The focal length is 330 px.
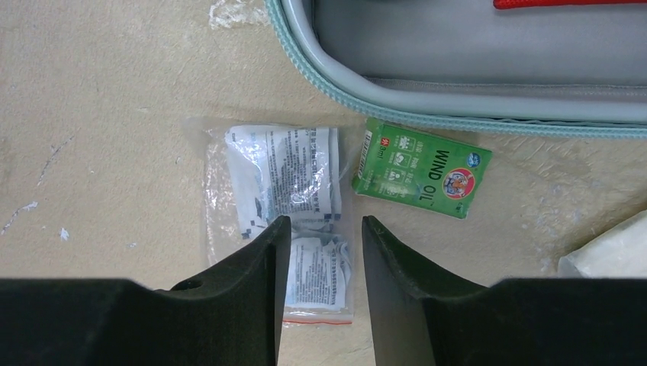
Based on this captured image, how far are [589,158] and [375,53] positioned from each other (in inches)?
4.80

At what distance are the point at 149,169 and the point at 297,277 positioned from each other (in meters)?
0.10

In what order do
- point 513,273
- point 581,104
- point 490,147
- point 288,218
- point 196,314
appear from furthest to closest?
point 513,273 → point 490,147 → point 288,218 → point 581,104 → point 196,314

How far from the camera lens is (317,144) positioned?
0.498 feet

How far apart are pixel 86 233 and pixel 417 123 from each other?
18.9 cm

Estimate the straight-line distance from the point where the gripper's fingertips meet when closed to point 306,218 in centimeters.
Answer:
1.4

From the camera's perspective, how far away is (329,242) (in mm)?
168

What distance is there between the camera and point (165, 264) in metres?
0.19

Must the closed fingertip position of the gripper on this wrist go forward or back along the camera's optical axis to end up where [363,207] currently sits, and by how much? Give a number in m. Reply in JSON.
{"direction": "forward", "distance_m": 0.025}

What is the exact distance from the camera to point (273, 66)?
15.4 centimetres

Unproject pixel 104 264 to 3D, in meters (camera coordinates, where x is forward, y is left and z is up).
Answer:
(0.186, 0.128, -0.043)

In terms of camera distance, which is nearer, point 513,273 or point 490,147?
point 490,147

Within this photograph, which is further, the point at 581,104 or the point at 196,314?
the point at 581,104

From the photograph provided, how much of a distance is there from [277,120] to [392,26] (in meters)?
0.07

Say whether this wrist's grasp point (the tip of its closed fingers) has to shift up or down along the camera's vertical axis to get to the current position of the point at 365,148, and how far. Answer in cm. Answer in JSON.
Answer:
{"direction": "up", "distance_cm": 3.4}

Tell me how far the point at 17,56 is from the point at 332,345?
0.22m

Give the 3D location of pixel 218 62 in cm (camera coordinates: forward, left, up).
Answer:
(15.3, 5.2, 5.9)

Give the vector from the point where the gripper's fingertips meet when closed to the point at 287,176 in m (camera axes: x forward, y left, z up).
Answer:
(0.003, 0.018, 0.021)

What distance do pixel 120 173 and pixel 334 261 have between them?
120mm

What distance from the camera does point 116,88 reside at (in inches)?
6.19

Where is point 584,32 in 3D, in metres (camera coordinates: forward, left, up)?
(0.140, -0.109, 0.067)

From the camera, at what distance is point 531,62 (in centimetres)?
14.5

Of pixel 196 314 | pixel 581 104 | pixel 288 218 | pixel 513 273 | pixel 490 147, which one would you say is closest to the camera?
pixel 196 314

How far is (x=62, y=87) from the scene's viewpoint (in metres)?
0.16

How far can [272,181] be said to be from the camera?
5.96 inches

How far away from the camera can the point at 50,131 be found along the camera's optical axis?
0.537 feet

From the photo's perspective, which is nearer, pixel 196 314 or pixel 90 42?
pixel 196 314
